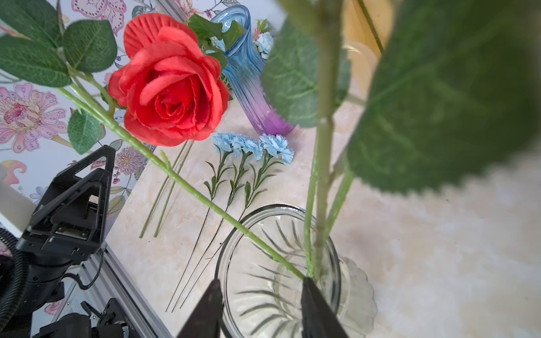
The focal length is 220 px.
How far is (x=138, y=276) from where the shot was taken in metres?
0.522

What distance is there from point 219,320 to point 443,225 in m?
0.325

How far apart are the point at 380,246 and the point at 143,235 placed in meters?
0.566

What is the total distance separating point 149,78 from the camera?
0.137 metres

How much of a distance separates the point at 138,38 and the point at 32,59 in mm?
60

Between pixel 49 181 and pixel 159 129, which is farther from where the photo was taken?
pixel 49 181

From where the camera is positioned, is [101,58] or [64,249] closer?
[101,58]

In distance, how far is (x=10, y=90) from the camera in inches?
18.29

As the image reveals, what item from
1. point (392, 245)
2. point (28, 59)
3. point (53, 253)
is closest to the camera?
point (28, 59)

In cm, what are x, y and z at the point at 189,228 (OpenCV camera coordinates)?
(-19.3, 12.9, 50.2)

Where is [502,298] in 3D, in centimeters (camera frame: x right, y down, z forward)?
(25.6, 13.4, 25.2)

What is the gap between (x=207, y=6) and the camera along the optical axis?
0.624m

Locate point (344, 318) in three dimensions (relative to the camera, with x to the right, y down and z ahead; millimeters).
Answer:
(90, 171, 269)

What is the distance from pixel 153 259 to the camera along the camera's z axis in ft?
1.709

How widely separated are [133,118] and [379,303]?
1.138ft

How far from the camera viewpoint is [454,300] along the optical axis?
10.53 inches

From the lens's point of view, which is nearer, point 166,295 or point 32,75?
point 32,75

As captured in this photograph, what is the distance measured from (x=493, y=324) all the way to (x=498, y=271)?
5.4cm

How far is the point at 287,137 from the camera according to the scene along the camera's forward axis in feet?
1.533

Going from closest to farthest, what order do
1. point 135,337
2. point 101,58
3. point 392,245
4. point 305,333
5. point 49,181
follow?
1. point 305,333
2. point 101,58
3. point 392,245
4. point 135,337
5. point 49,181

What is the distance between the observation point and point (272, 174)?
44.4 cm

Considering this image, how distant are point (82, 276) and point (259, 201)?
63.6 cm

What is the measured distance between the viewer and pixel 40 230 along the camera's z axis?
0.658 feet
